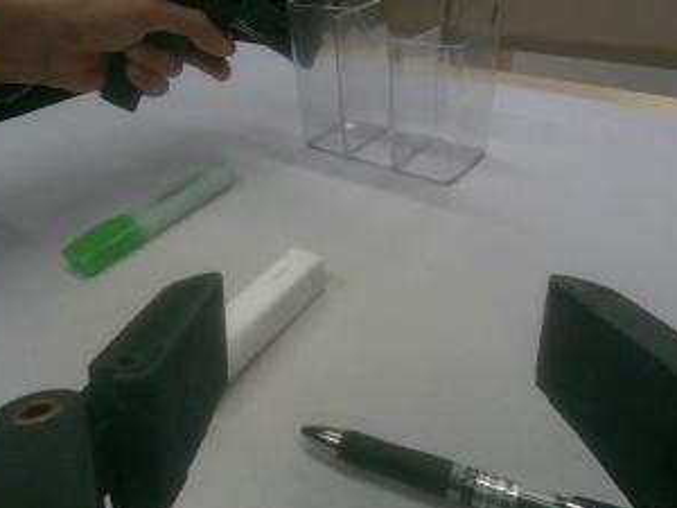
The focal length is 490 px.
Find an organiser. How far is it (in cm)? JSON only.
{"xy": [396, 59], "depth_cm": 28.7}
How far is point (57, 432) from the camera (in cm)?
5.8
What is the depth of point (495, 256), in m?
0.259
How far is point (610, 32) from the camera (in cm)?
147.0
